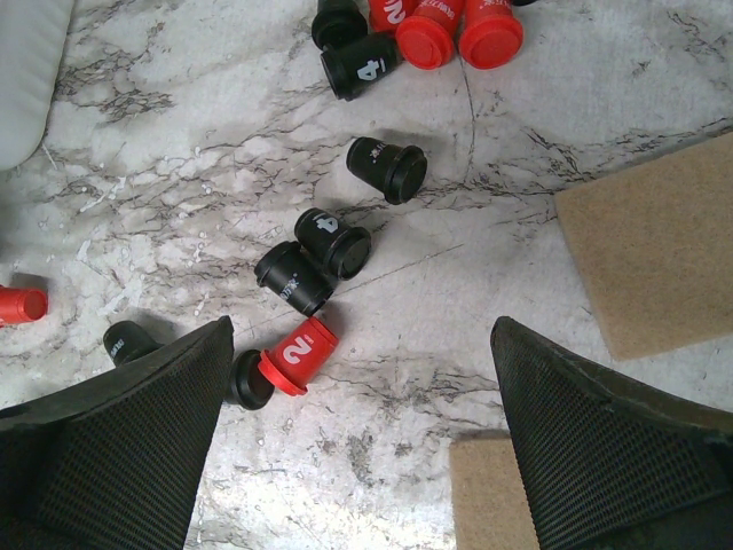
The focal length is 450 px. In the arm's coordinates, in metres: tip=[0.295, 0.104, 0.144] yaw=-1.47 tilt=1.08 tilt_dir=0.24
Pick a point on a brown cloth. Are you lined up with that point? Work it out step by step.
Brown cloth: at (647, 228)
Going straight down, the gripper lands at: (414, 345)
Gap right in the picture ≈ 0.131 m
Gap up in the picture ≈ 0.061 m
Picture right, in the arm's axes = (cos(yaw), sin(yaw)) = (cos(-1.47), sin(-1.47)) = (0.101, -0.995)
Picture up, in the arm's axes = (-sin(yaw), cos(yaw)) = (0.995, 0.101)
Move = gap right × picture right + gap up × picture up = 0.131 × (0.101, -0.995) + 0.061 × (0.995, 0.101) = (0.074, -0.124) m
Goal = tip + move = (0.295, 0.104) + (0.074, -0.124) = (0.369, -0.020) m
Distance to move = √(0.074² + (-0.124)²) = 0.144 m
Lined up (within 0.02 m)? 0.144 ≥ 0.02, so no
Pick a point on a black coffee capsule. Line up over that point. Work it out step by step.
Black coffee capsule: at (286, 272)
Going straight down, the gripper lands at: (414, 345)
Gap right in the picture ≈ -0.070 m
Gap up in the picture ≈ 0.043 m
Picture right, in the arm's axes = (cos(yaw), sin(yaw)) = (cos(-1.47), sin(-1.47)) = (0.101, -0.995)
Picture up, in the arm's axes = (-sin(yaw), cos(yaw)) = (0.995, 0.101)
Move = gap right × picture right + gap up × picture up = -0.070 × (0.101, -0.995) + 0.043 × (0.995, 0.101) = (0.036, 0.074) m
Goal = tip + move = (0.295, 0.104) + (0.036, 0.074) = (0.331, 0.178) m
Distance to move = √(0.036² + 0.074²) = 0.082 m
Lined up already (within 0.02 m)? 0.082 ≥ 0.02, so no
